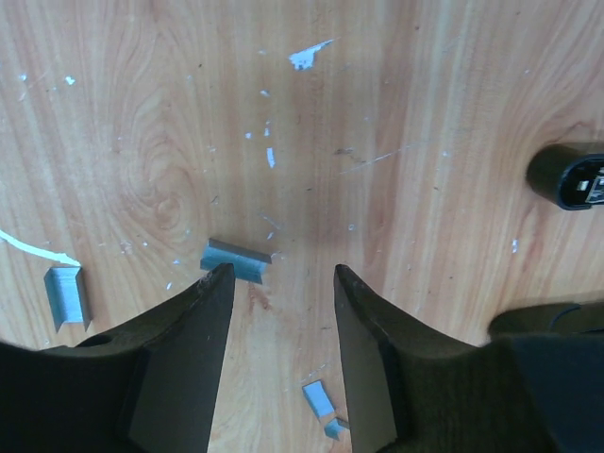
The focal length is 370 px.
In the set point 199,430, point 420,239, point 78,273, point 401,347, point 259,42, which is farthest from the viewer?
point 420,239

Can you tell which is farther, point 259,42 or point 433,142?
point 433,142

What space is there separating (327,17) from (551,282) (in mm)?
211

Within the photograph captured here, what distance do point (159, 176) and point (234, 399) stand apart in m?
0.145

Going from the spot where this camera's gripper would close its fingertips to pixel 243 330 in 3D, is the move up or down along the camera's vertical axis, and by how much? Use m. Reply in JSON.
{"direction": "down", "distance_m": 0.038}

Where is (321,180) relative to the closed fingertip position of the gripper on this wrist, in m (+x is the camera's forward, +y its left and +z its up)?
(0.019, -0.017, 0.039)

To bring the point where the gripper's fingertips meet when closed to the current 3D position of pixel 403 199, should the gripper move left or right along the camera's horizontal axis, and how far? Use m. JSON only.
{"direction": "right", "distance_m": 0.058}

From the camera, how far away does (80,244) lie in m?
0.159

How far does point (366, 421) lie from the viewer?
0.274 feet

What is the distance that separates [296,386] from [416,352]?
18.5 centimetres

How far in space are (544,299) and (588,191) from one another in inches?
4.00

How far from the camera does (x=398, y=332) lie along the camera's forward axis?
0.080 metres

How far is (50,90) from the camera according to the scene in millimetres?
130

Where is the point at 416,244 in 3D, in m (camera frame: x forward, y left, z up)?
(0.196, -0.063, -0.011)

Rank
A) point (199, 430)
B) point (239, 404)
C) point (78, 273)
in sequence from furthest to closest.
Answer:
1. point (239, 404)
2. point (78, 273)
3. point (199, 430)

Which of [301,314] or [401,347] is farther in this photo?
[301,314]

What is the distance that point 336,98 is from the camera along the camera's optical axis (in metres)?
0.153

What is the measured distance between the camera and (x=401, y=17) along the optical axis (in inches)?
5.64

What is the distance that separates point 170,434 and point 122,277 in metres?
0.110

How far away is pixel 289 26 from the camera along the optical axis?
0.137 meters

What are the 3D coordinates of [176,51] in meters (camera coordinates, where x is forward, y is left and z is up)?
(0.133, 0.045, 0.063)

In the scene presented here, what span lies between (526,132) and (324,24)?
4.47 inches

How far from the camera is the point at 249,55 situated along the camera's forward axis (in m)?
0.139

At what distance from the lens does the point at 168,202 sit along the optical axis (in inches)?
6.22

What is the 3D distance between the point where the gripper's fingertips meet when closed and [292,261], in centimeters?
3.6

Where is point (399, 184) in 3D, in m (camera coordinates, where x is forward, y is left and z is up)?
(0.177, -0.048, 0.019)

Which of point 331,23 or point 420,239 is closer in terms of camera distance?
point 331,23
